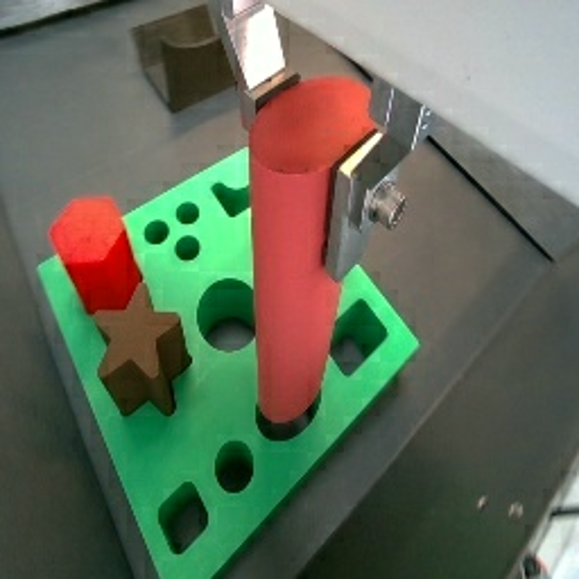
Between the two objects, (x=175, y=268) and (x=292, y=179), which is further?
(x=175, y=268)

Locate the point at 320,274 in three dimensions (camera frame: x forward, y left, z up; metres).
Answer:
(0.153, -0.016, 0.006)

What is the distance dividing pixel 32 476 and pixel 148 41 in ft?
1.419

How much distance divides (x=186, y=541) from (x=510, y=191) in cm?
46.7

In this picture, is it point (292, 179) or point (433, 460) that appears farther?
point (433, 460)

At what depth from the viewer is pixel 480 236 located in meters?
0.429

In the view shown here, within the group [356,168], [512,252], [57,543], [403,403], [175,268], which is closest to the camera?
[356,168]

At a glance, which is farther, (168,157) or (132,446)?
(168,157)

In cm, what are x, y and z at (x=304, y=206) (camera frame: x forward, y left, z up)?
(12.9, -0.8, 2.3)

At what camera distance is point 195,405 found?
257 mm

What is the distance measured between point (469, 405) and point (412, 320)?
0.095m

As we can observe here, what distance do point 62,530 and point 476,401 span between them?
31.3 cm

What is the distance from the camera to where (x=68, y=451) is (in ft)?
0.876

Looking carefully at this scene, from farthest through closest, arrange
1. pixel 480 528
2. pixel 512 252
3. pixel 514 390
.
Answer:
pixel 512 252, pixel 514 390, pixel 480 528

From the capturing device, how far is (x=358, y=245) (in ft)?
0.449

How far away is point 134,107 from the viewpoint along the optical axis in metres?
0.463

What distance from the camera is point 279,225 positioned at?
13.4 centimetres

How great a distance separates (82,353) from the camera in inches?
10.41

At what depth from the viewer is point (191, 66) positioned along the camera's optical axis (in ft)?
1.462

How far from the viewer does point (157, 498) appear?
229mm

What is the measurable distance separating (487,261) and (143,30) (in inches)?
19.65

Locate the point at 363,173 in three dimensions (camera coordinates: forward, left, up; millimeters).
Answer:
(115, -26, 29)

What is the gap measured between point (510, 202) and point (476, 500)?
351 mm
